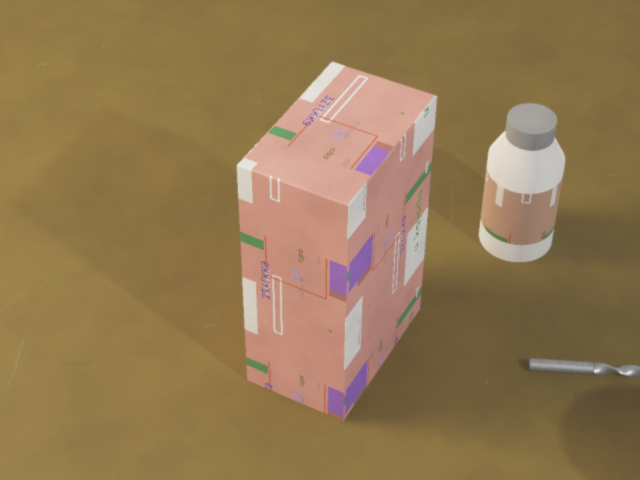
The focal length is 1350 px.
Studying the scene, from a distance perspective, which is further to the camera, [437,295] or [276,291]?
[437,295]

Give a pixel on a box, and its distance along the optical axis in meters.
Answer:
(334,236), 0.677 meters

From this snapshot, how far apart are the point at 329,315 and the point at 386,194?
7.2 cm

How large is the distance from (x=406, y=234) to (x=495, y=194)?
0.105 metres

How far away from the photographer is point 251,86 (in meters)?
1.001

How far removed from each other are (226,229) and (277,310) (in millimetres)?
162

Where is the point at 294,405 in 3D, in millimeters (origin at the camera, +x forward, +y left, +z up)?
(780, 15, -95)

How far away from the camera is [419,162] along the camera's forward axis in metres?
0.734

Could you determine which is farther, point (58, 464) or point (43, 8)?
point (43, 8)

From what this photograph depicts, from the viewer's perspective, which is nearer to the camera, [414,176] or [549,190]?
[414,176]

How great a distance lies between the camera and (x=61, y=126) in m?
0.966

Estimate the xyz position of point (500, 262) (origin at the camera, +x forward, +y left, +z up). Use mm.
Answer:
(867, -116, -14)

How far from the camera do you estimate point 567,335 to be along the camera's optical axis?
82.1 centimetres

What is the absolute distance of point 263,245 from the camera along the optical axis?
0.708m

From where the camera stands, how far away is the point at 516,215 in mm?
840

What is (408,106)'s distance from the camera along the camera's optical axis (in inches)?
28.13

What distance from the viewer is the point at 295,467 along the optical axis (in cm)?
74.8

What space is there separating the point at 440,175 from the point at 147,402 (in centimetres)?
27.2
